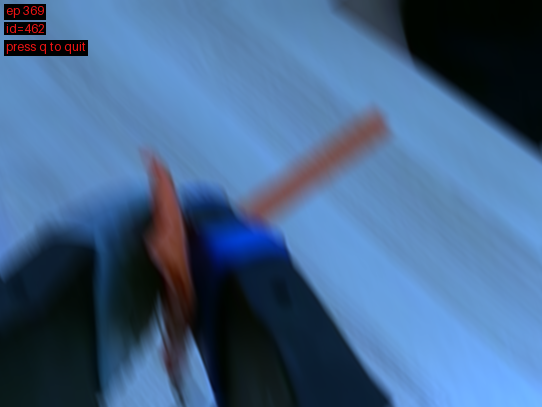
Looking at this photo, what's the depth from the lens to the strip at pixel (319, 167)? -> 50 cm.
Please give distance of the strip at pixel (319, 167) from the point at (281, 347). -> 43 cm.
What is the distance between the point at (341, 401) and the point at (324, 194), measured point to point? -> 42 cm.
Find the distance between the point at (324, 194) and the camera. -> 49 cm.
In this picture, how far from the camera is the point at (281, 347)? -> 8 cm.
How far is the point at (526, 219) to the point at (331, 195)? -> 14 cm.
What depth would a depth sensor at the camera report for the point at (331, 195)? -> 49 cm.
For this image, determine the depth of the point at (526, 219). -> 48 cm.
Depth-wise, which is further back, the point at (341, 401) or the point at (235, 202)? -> The point at (235, 202).
